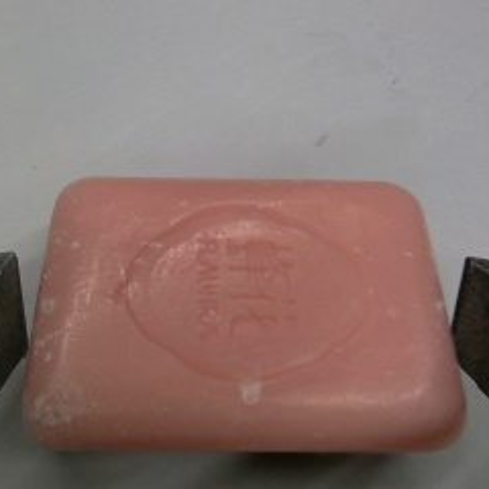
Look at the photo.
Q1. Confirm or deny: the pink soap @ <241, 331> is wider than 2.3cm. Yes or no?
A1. Yes

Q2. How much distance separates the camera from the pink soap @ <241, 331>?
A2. Somewhere near 2.9in.

